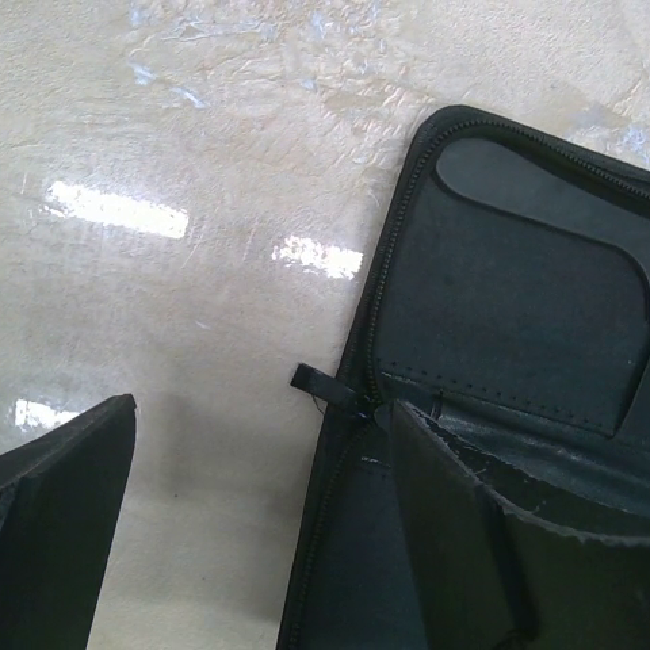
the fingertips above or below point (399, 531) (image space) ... Above.
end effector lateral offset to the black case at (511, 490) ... Right by 44 mm.
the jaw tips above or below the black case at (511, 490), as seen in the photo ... Above.
